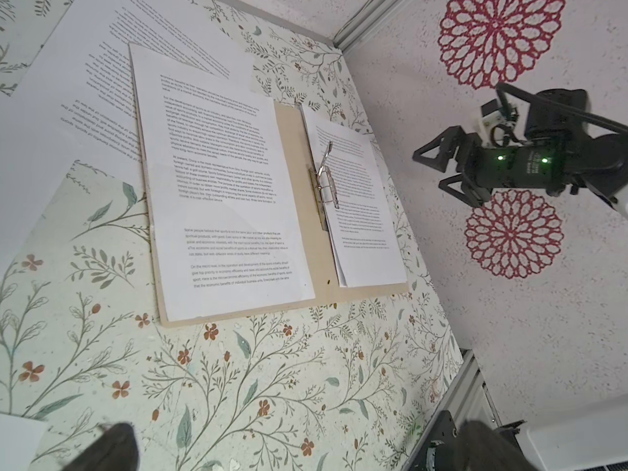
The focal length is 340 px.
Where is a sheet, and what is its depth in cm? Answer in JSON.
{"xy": [228, 249], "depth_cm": 39.2}
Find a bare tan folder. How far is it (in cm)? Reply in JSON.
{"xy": [330, 294], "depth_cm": 49.0}
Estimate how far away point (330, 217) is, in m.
0.55
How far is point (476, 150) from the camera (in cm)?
53.0
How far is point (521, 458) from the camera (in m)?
0.08
